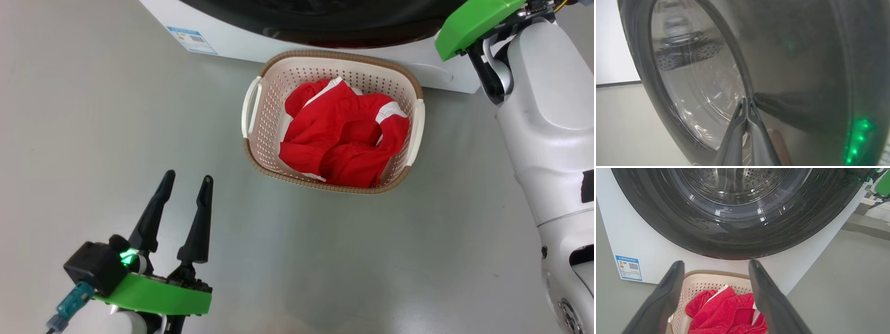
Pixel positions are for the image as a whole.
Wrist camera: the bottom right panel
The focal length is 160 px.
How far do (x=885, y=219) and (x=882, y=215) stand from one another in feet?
0.178

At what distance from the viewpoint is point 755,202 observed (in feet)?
1.262

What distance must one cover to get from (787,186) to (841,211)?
4.92 inches

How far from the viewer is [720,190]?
35.9cm

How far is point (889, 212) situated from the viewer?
1.412 m

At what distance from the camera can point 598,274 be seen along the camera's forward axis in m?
0.448

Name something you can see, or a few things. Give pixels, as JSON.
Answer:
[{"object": "washing machine", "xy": [613, 221]}]

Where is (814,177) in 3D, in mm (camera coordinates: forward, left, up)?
(346, -142, 146)

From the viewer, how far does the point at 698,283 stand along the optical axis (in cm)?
48.1

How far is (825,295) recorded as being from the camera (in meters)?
0.797

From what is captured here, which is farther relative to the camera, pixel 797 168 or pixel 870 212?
pixel 870 212

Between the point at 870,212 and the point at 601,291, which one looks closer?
the point at 601,291

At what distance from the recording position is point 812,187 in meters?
0.357

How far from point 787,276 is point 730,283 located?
163 mm

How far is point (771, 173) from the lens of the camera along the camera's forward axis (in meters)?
0.356

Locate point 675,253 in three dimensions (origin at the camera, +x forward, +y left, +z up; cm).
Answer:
(43.4, 18.5, -0.8)

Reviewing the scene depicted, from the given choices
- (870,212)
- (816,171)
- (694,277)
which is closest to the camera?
(816,171)

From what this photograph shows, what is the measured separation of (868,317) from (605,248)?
3.737ft
